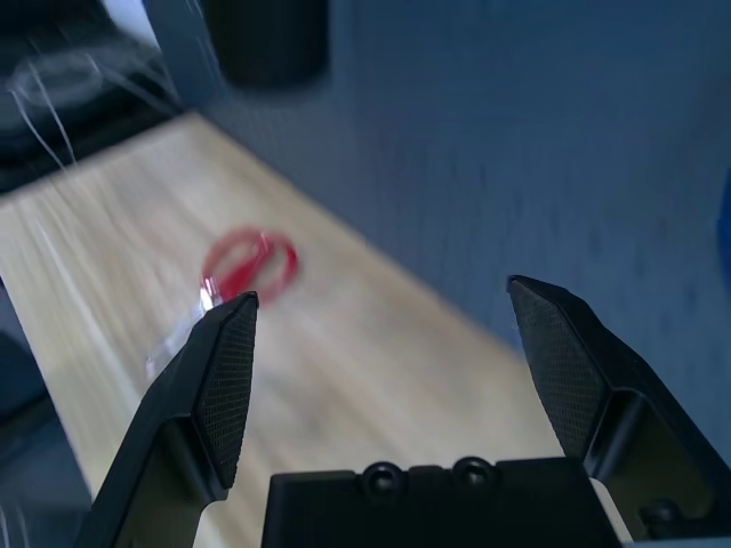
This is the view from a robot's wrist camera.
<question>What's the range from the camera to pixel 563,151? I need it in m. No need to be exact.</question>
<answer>About 0.22 meters.</answer>
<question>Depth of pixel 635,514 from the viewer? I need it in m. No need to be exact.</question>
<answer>About 0.08 meters.</answer>
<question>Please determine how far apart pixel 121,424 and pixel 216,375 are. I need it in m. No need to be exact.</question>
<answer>About 0.28 meters.</answer>
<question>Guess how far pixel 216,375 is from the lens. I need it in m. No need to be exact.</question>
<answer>About 0.09 meters.</answer>
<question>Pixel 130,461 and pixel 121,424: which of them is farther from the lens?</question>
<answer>Pixel 121,424.</answer>
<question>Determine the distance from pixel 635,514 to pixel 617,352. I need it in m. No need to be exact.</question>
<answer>About 0.03 meters.</answer>
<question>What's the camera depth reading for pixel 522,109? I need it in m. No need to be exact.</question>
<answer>About 0.23 meters.</answer>
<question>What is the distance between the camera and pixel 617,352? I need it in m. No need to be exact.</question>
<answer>About 0.09 meters.</answer>
